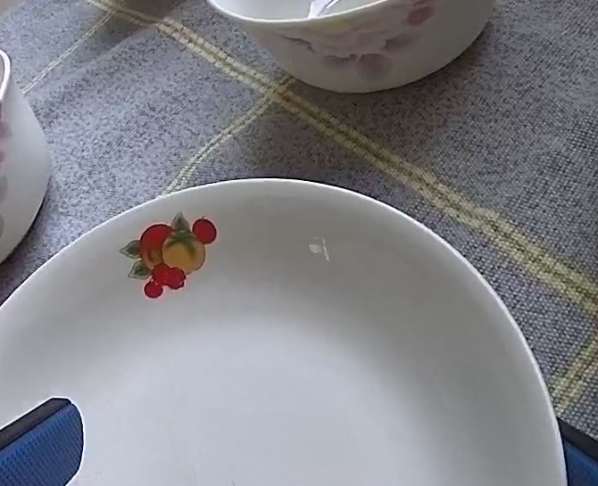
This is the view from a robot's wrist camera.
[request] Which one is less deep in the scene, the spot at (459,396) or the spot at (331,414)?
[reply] It looks like the spot at (459,396) is nearer.
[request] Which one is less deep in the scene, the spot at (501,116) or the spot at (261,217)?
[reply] It looks like the spot at (261,217) is nearer.
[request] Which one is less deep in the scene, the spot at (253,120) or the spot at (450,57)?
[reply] It looks like the spot at (450,57) is nearer.
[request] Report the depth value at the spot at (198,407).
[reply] The spot at (198,407) sits about 16.4 centimeters away.
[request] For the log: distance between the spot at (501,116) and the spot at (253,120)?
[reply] My estimate is 9.1 centimeters.
